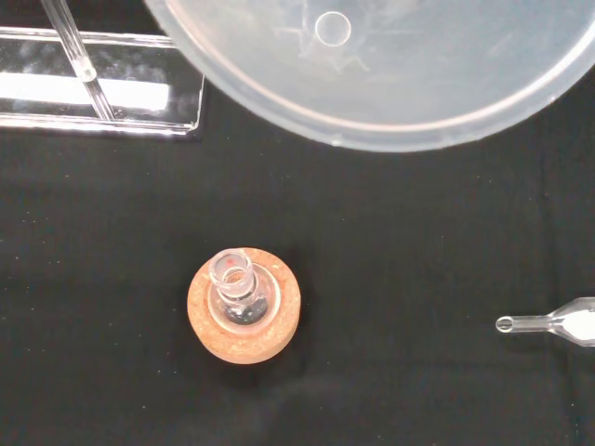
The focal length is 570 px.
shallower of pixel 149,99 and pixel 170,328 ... pixel 170,328
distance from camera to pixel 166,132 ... 18.9 in
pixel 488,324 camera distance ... 16.7 in
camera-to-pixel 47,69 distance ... 19.7 in
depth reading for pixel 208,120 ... 19.1 in
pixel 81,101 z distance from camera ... 19.2 in
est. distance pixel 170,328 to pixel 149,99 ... 8.0 in
